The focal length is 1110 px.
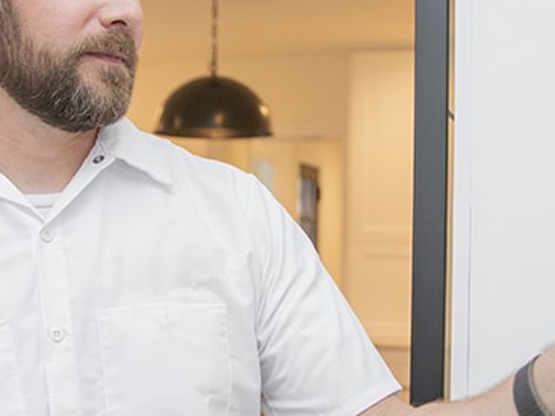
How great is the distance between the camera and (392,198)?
19.6 ft

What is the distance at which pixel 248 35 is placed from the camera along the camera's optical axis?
231 inches

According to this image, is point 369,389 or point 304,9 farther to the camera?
point 304,9

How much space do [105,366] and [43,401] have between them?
8cm

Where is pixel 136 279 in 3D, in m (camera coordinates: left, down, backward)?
(0.17, 0.08, -1.31)

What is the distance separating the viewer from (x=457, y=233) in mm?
1287

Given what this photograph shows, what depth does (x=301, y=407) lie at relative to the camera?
4.18ft

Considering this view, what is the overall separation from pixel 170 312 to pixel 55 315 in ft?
0.43

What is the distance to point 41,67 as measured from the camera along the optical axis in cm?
128

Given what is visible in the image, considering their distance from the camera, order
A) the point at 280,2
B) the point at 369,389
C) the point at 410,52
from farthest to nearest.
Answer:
the point at 410,52, the point at 280,2, the point at 369,389

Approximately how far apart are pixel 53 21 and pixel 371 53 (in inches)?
193

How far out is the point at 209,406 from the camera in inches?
50.4

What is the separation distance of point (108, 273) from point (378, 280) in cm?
478

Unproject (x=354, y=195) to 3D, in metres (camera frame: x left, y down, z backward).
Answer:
(-0.42, -0.07, -6.04)

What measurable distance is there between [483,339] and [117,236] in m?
0.44

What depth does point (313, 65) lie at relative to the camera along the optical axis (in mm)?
6454

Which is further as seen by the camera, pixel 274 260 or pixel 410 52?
pixel 410 52

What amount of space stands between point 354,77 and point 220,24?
0.88 metres

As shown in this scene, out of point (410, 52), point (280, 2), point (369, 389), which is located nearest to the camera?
point (369, 389)

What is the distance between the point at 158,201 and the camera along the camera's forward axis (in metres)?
1.36

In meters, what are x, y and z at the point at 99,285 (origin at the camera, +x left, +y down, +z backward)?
(0.21, 0.09, -1.30)

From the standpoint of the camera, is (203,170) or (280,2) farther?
(280,2)

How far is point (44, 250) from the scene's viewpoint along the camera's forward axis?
129 centimetres
